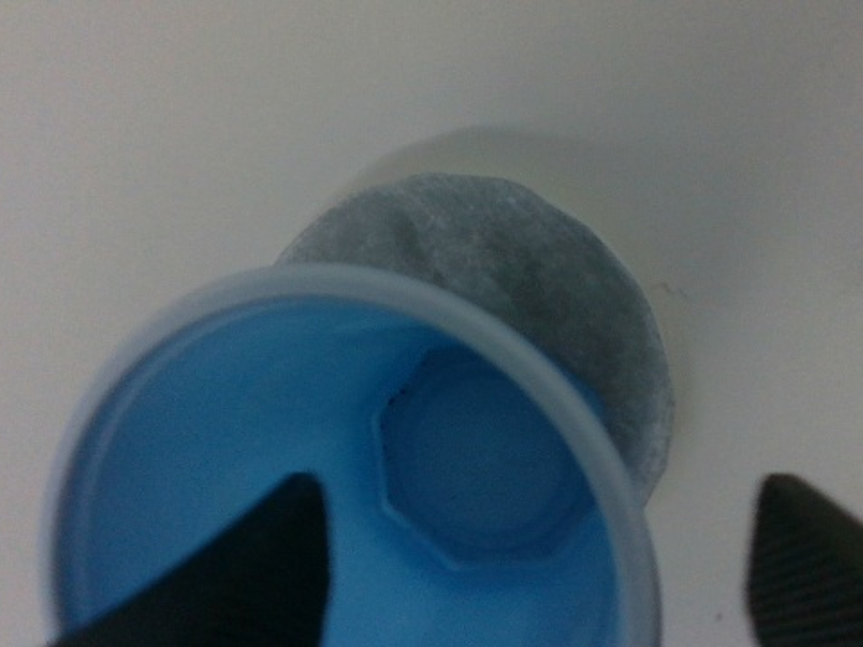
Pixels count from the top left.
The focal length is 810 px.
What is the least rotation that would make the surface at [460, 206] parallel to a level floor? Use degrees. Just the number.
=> 26
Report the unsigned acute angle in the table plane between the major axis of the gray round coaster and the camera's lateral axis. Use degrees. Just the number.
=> 32
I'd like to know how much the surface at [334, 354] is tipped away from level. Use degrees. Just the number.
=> 36
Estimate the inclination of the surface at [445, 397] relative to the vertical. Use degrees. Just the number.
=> 89
